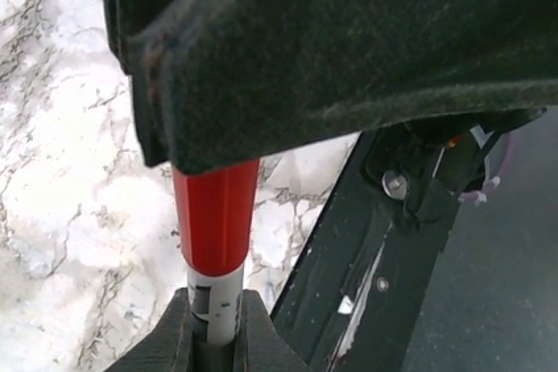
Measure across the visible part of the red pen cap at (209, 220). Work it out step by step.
Physical span ≈ 1.1 cm
Edge pixels: (180, 223), (251, 216)
Span in pixels = √((251 − 180)² + (223 − 216)²) = 71 px
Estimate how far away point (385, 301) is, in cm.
44.8
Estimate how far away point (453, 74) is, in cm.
5.8
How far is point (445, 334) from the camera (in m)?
0.47
